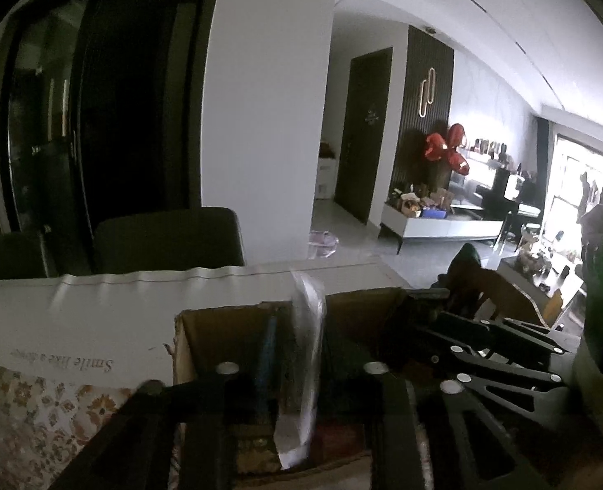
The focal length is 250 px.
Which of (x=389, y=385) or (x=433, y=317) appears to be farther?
(x=433, y=317)

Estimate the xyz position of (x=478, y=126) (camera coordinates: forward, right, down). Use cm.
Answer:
(230.3, 215.8, -148.9)

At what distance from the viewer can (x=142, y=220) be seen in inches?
19.30

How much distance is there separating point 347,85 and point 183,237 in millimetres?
3339

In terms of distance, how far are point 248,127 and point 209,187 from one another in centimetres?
34.7

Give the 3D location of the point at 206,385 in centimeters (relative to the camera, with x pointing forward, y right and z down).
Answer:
(6.9, -3.1, 4.5)

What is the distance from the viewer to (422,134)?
2.18 metres

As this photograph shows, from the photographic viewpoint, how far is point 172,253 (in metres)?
0.52

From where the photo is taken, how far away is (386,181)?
7.941ft

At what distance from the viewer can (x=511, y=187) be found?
2569mm

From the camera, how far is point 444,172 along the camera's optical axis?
228.1cm

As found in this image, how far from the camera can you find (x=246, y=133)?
1099 mm

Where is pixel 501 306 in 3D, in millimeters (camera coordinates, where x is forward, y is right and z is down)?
(447, 470, 137)

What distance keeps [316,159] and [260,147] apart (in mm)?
303

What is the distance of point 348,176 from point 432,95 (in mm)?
1532

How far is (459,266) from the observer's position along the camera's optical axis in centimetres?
56.4

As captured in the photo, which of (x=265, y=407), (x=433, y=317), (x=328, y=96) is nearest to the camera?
(x=265, y=407)

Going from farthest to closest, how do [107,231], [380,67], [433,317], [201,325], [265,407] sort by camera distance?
[380,67], [107,231], [201,325], [433,317], [265,407]

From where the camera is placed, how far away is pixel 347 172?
10.453ft

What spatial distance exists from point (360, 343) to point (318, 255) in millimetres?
1474

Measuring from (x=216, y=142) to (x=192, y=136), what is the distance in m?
0.12

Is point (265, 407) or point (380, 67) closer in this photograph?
point (265, 407)
